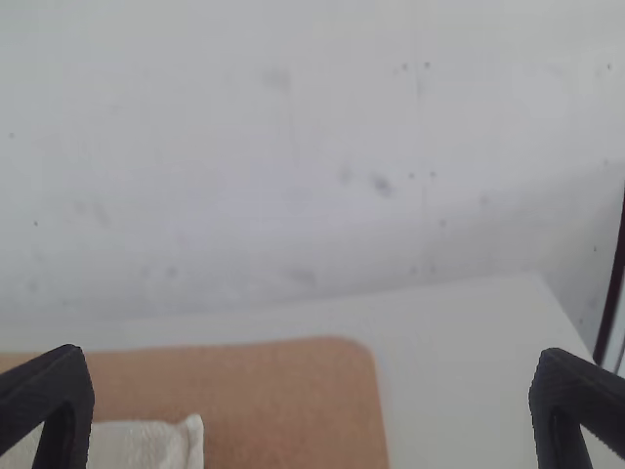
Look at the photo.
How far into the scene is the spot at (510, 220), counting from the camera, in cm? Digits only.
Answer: 82
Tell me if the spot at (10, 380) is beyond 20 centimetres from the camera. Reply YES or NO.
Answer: NO
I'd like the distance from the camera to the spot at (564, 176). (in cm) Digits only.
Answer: 78
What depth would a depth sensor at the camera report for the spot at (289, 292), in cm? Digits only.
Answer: 88
